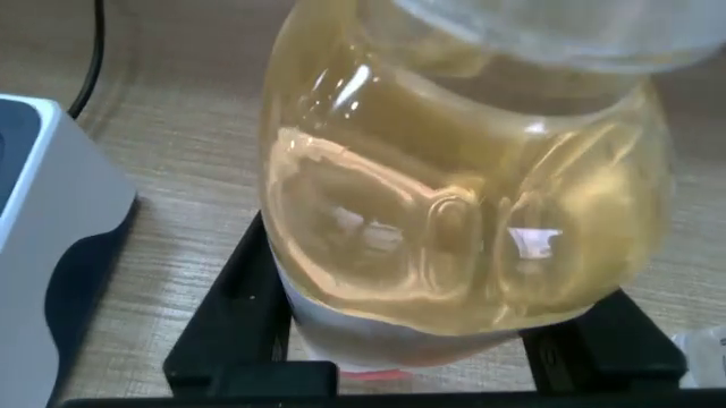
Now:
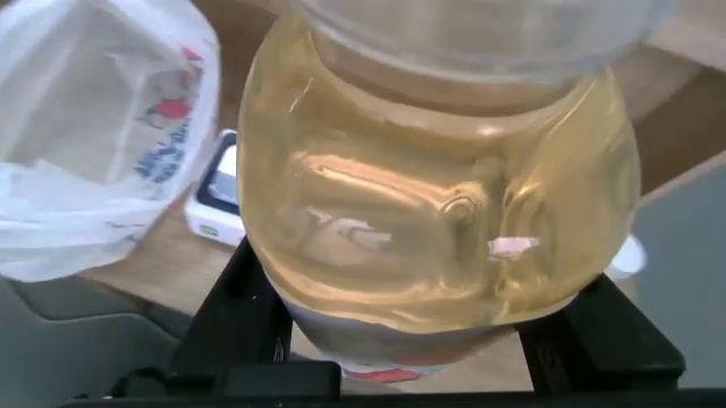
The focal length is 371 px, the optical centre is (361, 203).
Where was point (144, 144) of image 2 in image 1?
out of view
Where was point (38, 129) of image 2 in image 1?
out of view
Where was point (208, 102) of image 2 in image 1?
out of view
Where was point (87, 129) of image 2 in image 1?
out of view
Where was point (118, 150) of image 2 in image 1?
out of view
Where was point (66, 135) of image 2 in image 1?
out of view
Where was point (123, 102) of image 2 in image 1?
out of view
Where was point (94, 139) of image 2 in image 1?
out of view
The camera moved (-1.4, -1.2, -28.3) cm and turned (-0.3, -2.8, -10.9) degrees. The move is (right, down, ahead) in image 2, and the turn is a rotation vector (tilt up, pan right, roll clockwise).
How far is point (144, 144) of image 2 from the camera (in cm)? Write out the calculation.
In image 1: out of view, so can't triangulate
Depth by eye ~ 45.1 cm
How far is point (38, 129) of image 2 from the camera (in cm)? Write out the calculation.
In image 1: out of view, so can't triangulate
Depth by eye ~ 42.2 cm
